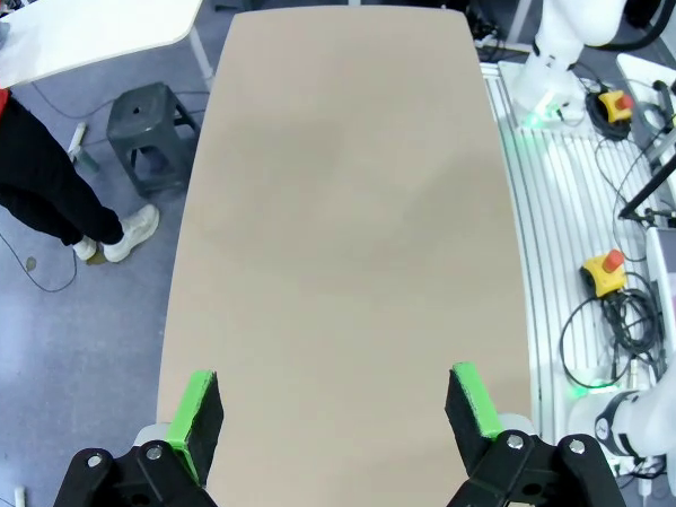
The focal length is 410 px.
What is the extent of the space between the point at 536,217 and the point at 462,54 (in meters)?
0.411

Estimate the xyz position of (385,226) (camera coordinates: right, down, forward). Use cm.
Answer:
(8.1, -4.6, 69.3)

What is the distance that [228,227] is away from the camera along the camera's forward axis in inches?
27.72

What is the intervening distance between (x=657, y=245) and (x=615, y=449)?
19.37 inches

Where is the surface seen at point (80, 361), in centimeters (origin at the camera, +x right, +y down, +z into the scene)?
(-112.7, 46.8, 150.1)

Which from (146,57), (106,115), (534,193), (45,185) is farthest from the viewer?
(146,57)

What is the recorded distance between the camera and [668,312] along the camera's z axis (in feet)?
2.247

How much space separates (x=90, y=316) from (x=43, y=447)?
677 millimetres

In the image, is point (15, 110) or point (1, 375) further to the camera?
point (1, 375)

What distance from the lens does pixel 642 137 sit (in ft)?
2.975

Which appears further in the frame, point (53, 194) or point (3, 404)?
point (3, 404)

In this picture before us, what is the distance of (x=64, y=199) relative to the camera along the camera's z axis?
1192 millimetres

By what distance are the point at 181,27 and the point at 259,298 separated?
2.657ft

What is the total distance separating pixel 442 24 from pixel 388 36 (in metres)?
0.155

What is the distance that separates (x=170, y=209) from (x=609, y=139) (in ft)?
5.656

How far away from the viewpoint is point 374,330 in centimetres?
62.9

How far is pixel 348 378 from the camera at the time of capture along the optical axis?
602mm

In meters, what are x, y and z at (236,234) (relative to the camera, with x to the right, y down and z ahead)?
(-0.177, -0.034, 0.699)

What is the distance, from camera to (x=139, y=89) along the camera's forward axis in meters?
1.495

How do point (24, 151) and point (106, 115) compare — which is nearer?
point (24, 151)

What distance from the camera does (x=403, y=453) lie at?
21.93 inches

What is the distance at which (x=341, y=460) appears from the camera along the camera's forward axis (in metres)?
0.556

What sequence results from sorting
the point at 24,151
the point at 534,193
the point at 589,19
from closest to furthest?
the point at 589,19 < the point at 534,193 < the point at 24,151
